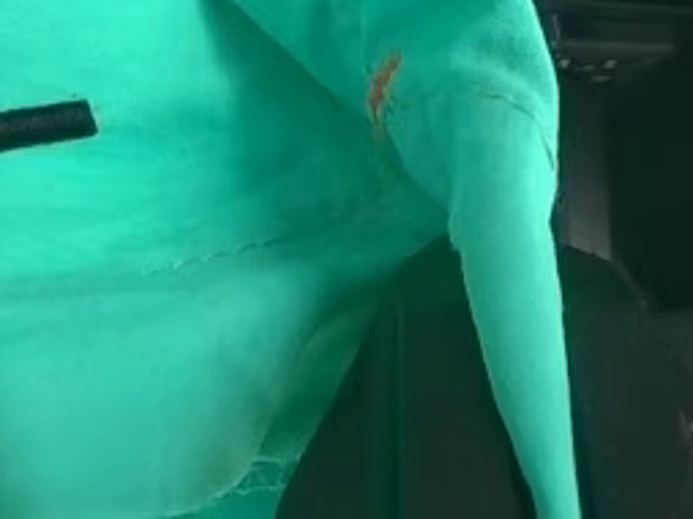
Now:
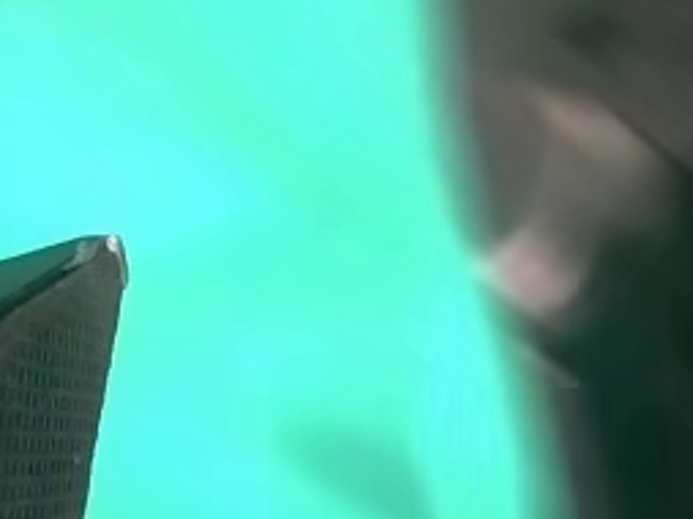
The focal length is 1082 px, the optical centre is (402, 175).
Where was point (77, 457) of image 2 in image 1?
on the gripper
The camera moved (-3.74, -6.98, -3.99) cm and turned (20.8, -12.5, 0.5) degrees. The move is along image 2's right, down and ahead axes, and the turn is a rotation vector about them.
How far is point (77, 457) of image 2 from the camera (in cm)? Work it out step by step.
In image 1: it moves with the camera, so can't triangulate
Estimated depth ≈ 9.4 cm
